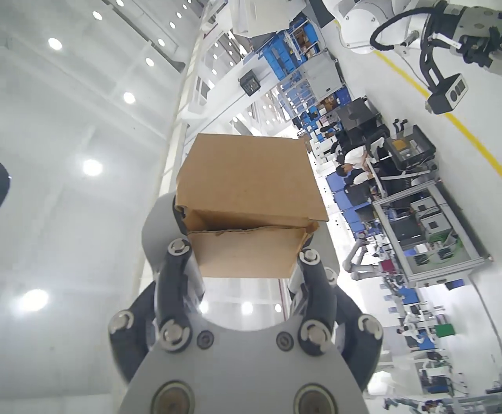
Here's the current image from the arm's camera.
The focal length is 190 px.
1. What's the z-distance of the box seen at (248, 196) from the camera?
4.0 inches
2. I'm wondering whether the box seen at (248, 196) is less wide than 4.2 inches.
yes
